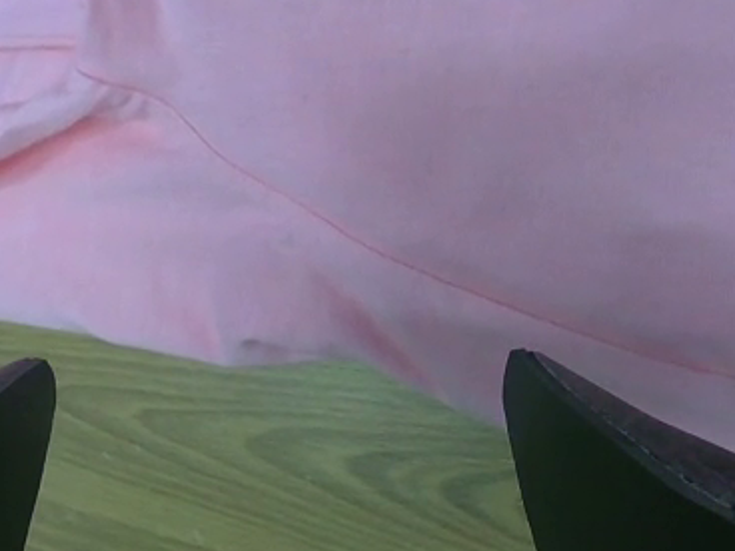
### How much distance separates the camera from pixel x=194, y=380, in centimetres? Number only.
25.6

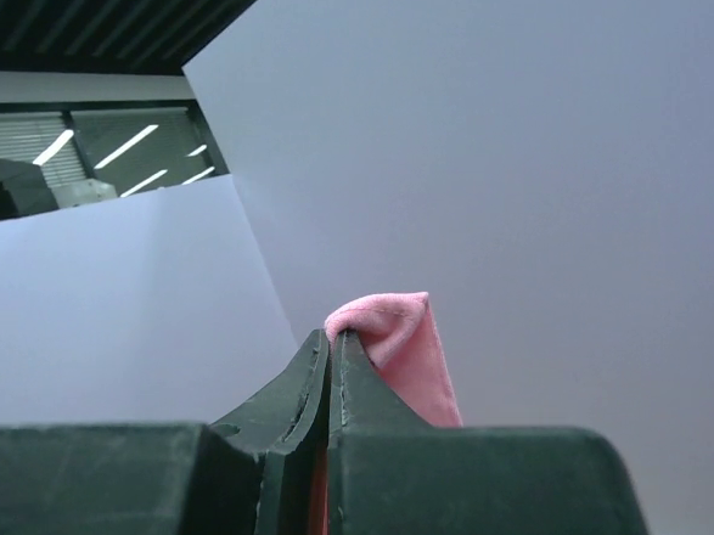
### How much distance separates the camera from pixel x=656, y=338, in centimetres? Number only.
74.5

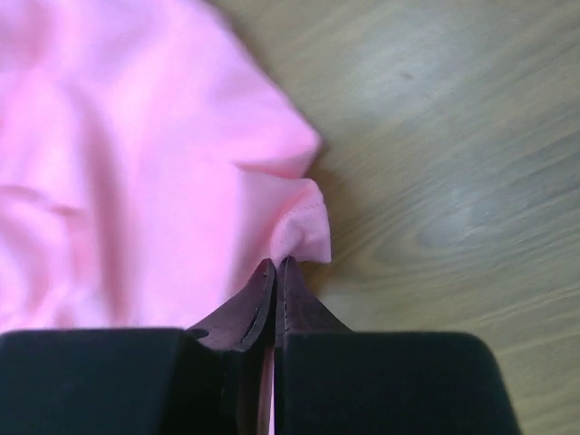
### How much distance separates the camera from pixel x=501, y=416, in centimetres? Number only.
2.9

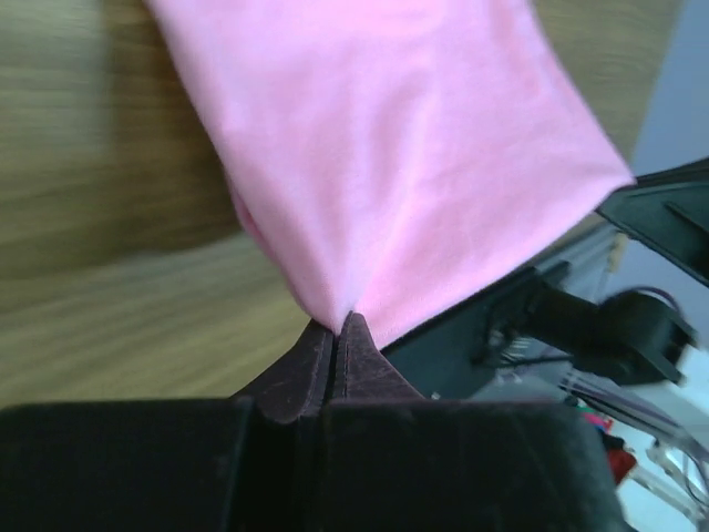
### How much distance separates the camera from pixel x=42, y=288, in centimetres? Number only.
15.1

